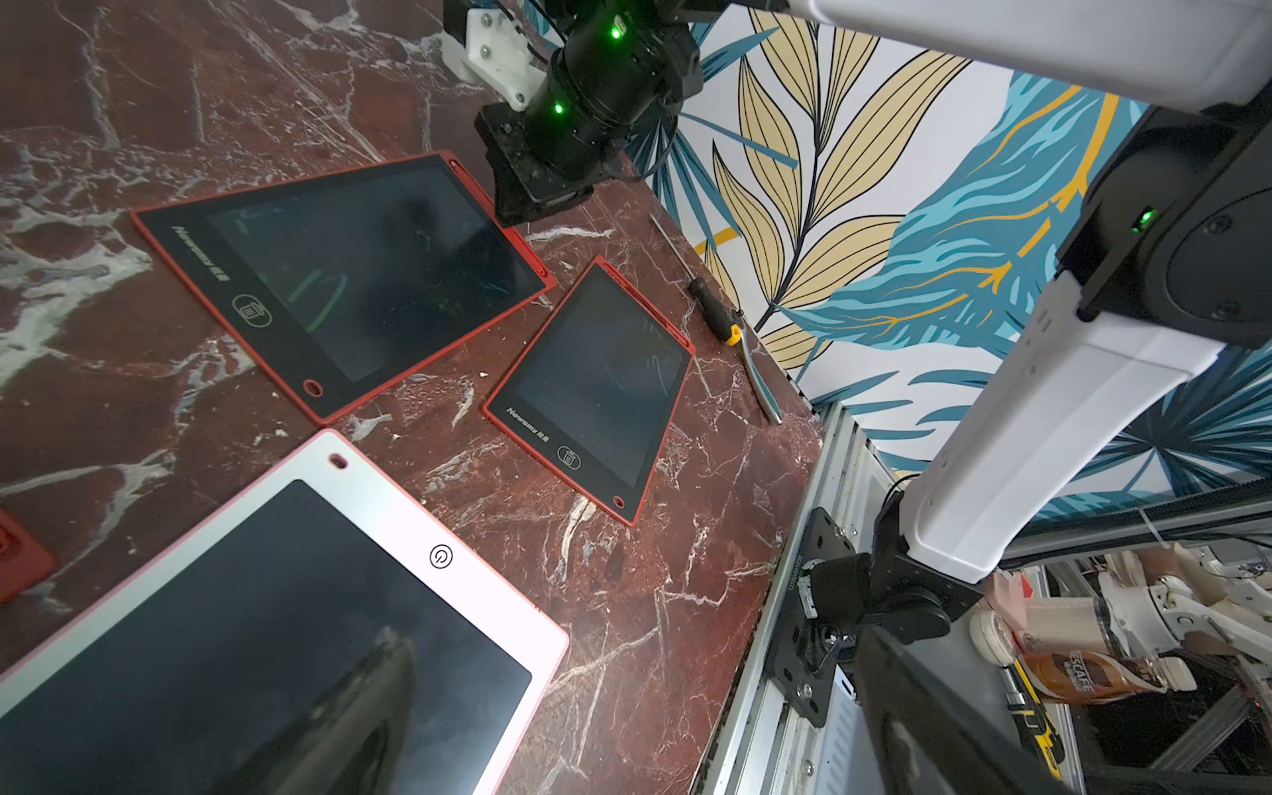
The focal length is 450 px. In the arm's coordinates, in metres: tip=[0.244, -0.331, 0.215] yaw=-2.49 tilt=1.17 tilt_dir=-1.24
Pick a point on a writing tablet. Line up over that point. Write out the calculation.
Writing tablet: at (351, 271)
Where the gripper would land: (402, 687)
Error right in the image ~ -0.094 m
Error up in the image ~ 0.220 m
Image right, in the arm's axes = (cos(yaw), sin(yaw)) = (cos(-2.49), sin(-2.49)) = (-0.795, -0.606)
Image up, in the arm's axes = (-sin(yaw), cos(yaw)) = (0.606, -0.795)
Move = error right * image right + error up * image up = -0.094 * (-0.795, -0.606) + 0.220 * (0.606, -0.795) = (0.208, -0.118) m
New position = tip + move = (0.244, -0.331) + (0.208, -0.118) = (0.452, -0.449) m
Distance to move = sqrt(0.208**2 + (-0.118)**2) = 0.239 m
Lined up to begin with (within 0.02 m)? 0.239 >= 0.02, so no
